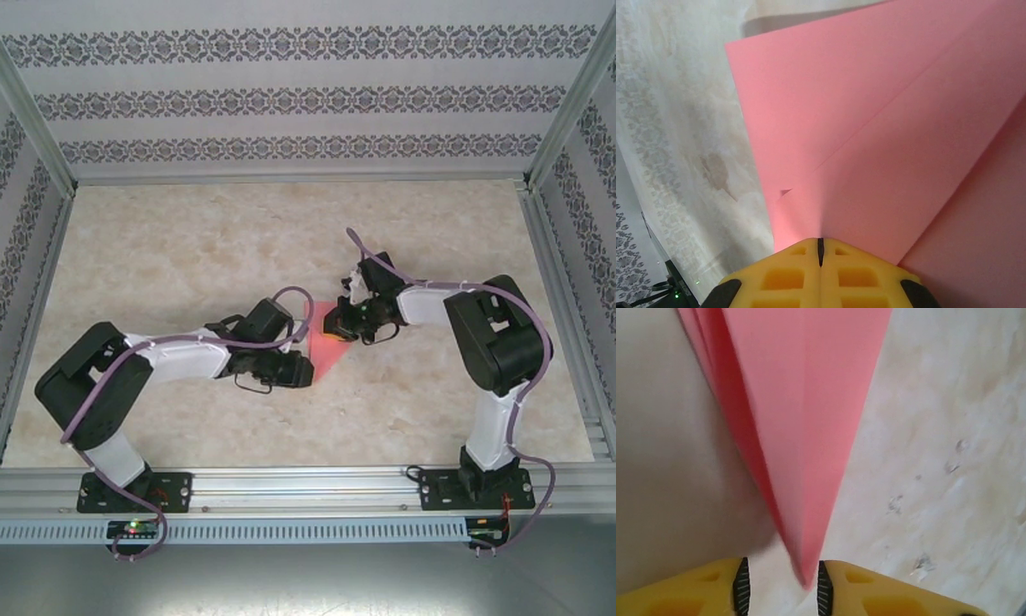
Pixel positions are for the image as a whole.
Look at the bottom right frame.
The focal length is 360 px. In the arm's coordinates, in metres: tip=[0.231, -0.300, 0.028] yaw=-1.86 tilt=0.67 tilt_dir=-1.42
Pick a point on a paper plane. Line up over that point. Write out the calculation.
Paper plane: pixel (805, 360)
Spot straight below the gripper: (754, 553)
Gap right in the image ≈ 0.016 m
Gap up in the image ≈ 0.056 m
Image right, in the arm's axes = (cos(yaw), sin(yaw)) = (cos(-1.86), sin(-1.86)) = (-0.285, -0.958)
Image up, in the arm's axes = (-sin(yaw), cos(yaw)) = (0.958, -0.285)
Move = gap right × image right + gap up × image up = 0.016 × (-0.285, -0.958) + 0.056 × (0.958, -0.285) = (0.049, -0.031) m
Target = tip + move = (0.231, -0.300) + (0.049, -0.031) = (0.280, -0.331) m
Length of the move = √(0.049² + (-0.031)²) = 0.058 m
Lined up before the move (within 0.02 m)? 0.058 ≥ 0.02, so no
